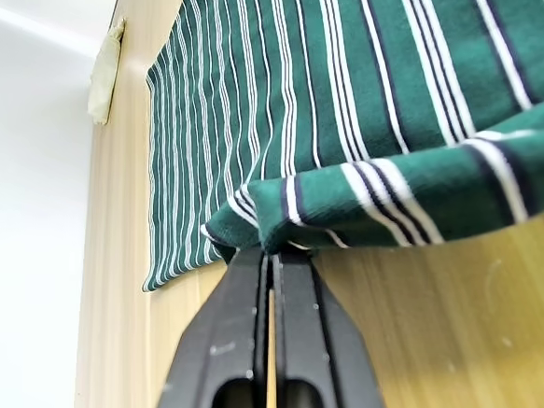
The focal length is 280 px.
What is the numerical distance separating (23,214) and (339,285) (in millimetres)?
722

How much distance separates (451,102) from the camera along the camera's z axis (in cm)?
9.9

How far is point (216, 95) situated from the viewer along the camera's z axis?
0.235 meters

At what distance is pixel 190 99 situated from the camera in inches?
11.11

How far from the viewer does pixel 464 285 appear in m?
0.096

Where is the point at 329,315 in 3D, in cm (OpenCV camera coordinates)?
(1.3, 2.4, 6.1)

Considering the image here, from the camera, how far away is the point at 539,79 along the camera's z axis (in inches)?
3.39

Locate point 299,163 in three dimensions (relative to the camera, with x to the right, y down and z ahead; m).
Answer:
(0.013, -0.019, 0.136)

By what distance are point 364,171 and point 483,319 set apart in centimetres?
6.5

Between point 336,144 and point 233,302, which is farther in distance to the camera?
point 336,144

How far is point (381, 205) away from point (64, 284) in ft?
2.379

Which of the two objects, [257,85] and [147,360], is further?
[147,360]

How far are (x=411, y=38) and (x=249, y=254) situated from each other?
103 millimetres

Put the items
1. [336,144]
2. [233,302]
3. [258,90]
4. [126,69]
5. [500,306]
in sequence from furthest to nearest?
[126,69]
[258,90]
[336,144]
[500,306]
[233,302]

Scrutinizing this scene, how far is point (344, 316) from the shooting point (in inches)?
2.39

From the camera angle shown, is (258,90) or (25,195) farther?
(25,195)

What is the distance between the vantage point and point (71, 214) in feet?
2.139

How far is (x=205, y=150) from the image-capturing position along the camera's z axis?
0.244 meters

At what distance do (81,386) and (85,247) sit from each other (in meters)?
0.288

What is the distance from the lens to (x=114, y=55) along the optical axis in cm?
65.6

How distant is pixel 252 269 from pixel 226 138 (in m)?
0.155

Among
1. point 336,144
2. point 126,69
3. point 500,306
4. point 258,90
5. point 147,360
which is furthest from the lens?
point 126,69

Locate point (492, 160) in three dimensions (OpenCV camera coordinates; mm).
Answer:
(51, -10, 68)
